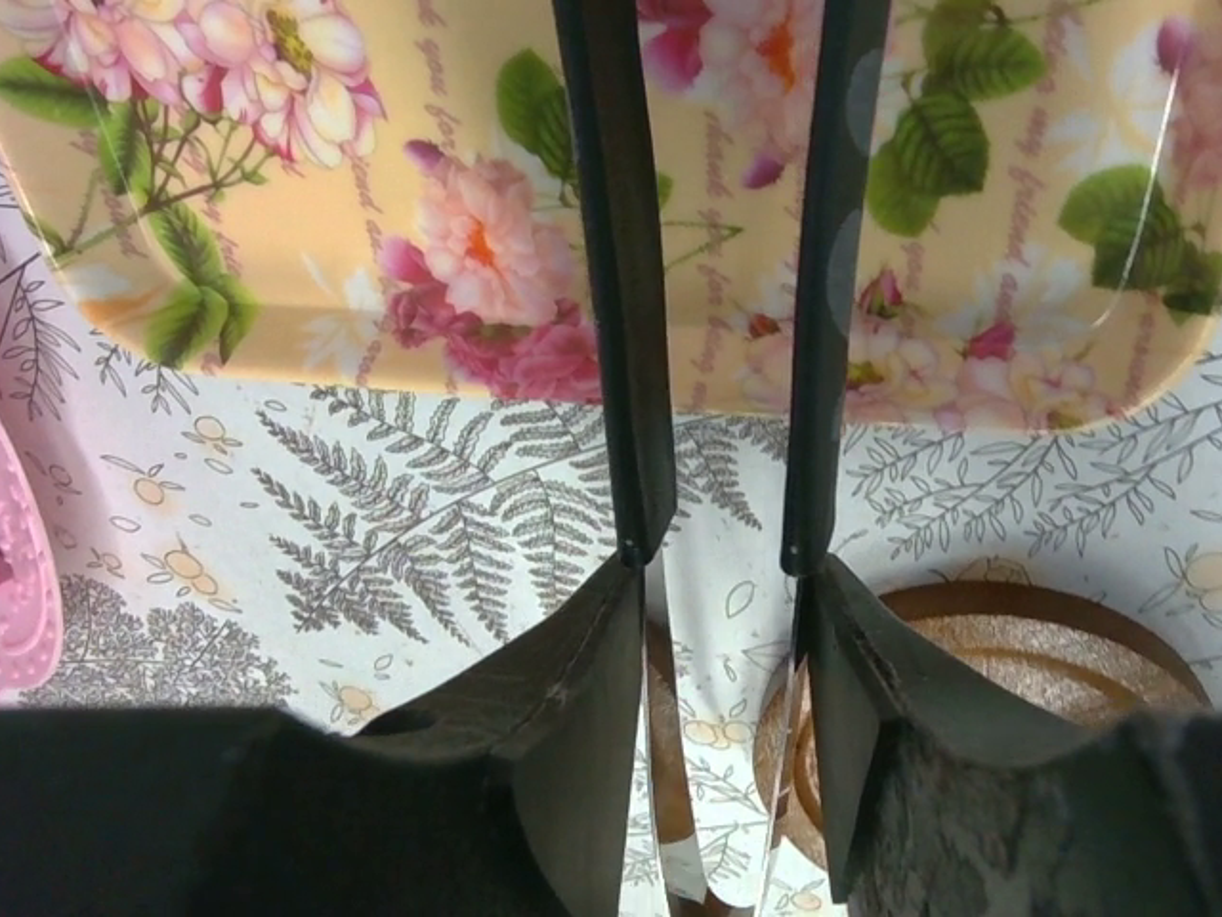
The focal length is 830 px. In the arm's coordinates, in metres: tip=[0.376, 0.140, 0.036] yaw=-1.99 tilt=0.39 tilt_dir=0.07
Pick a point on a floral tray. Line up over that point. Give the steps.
Floral tray: at (293, 157)
Spot straight below the gripper: (757, 480)
Offset right in the image: about -0.087 m
Offset up in the image: about 0.065 m
Image right, in the arm's axes = (cos(yaw), sin(yaw)) = (cos(-1.99), sin(-1.99)) = (-0.407, -0.913)
Image up, in the arm's axes = (-sin(yaw), cos(yaw)) = (0.913, -0.407)
Move = offset right * image right + offset up * image up = -0.087 * (-0.407, -0.913) + 0.065 * (0.913, -0.407) = (0.095, 0.053) m
New position = tip + move = (0.376, 0.140) + (0.095, 0.053) = (0.471, 0.193) m
Distance to move = sqrt(0.095^2 + 0.053^2) = 0.109 m
Lined up before the move (within 0.02 m)? 0.109 >= 0.02, so no
